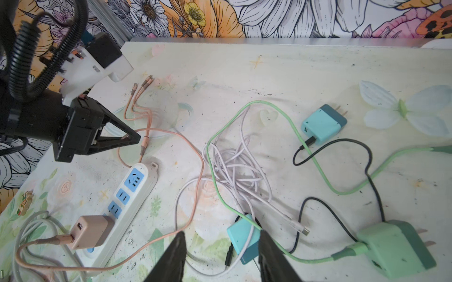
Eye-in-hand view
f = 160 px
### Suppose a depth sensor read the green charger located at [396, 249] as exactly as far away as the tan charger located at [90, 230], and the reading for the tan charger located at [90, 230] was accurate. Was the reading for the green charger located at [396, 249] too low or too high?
too high

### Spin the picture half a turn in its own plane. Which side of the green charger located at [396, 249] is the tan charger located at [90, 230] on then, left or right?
right

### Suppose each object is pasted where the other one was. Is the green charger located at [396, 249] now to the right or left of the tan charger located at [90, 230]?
left

